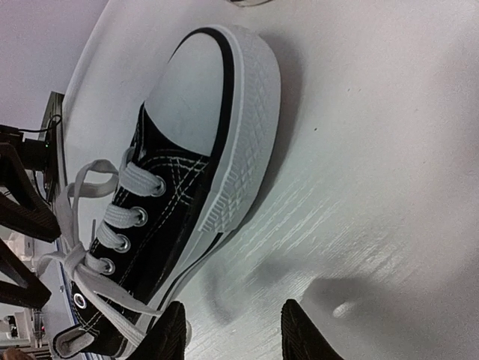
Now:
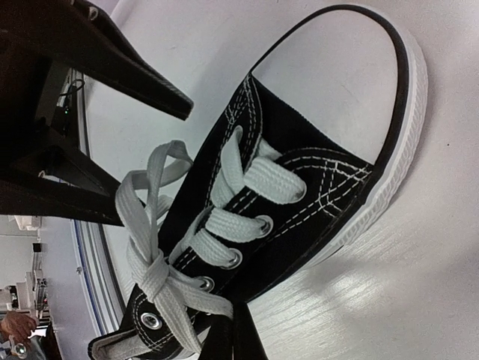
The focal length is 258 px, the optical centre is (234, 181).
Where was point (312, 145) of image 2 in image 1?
[159, 148]
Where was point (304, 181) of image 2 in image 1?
[160, 177]
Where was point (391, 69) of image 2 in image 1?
[217, 73]
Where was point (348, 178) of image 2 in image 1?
[189, 170]
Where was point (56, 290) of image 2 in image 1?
[52, 317]
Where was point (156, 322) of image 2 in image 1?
[83, 301]
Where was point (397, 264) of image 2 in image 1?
[279, 249]
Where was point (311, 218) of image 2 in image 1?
[175, 208]
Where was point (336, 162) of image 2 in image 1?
[177, 158]
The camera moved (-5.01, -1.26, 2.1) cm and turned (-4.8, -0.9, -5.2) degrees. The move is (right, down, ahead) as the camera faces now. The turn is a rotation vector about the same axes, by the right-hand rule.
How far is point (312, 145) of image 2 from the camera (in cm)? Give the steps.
Same point in image 1: (159, 148)
Lens distortion: small
Corrected for the turn = (159, 148) rotated by (4.8, 0.9, 5.2) degrees = (167, 119)
Parallax in x = 167 − 312 = -145 px
Pixels from centre = 167 − 234 = -67 px
Depth = (focal length × move right − pixels from centre × move ahead) / parallax = (258 × (-5.01) − (-67) × 2.1) / (-145) = (-1292.58 − (-140.7)) / (-145) = -1151.88 / (-145) = 7.9 cm
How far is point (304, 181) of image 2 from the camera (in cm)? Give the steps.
Same point in image 1: (160, 177)
Lens distortion: small
Corrected for the turn = (160, 177) rotated by (4.8, 0.9, 5.2) degrees = (166, 149)
Parallax in x = 166 − 304 = -138 px
Pixels from centre = 166 − 234 = -68 px
Depth = (focal length × move right − pixels from centre × move ahead) / parallax = (258 × (-5.01) − (-68) × 2.1) / (-138) = (-1292.58 − (-142.8)) / (-138) = -1149.78 / (-138) = 8.3 cm
